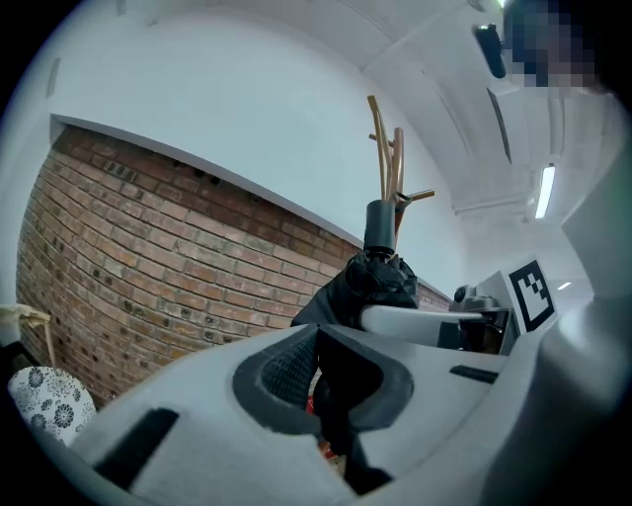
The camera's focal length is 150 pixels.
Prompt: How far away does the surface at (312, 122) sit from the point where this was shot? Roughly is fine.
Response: The surface at (312, 122) sits about 568 mm away.

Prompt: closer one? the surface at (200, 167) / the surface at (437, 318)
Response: The surface at (437, 318) is nearer.

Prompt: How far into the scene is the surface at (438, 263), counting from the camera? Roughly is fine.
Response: It's about 1302 mm away.

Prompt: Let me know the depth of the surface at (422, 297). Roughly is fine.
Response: 1330 mm from the camera.

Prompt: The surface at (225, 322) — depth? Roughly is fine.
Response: About 495 mm from the camera.

